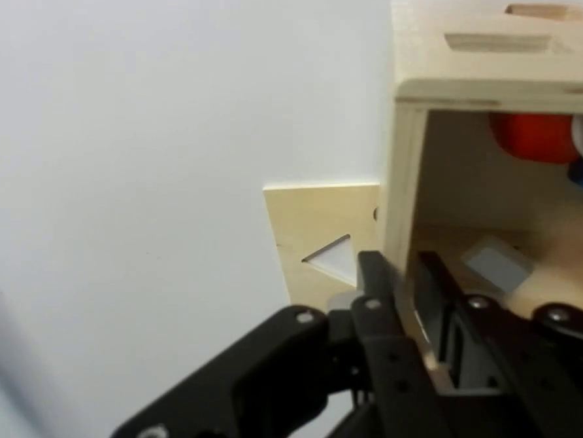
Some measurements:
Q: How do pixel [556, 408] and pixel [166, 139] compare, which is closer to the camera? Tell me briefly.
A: Pixel [556, 408] is closer to the camera.
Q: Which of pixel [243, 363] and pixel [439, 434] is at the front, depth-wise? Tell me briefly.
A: Closer: pixel [439, 434]
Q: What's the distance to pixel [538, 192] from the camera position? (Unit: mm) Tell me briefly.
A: 276 mm from the camera.
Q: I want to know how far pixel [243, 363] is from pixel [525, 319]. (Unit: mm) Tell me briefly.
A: Straight line: 73 mm.
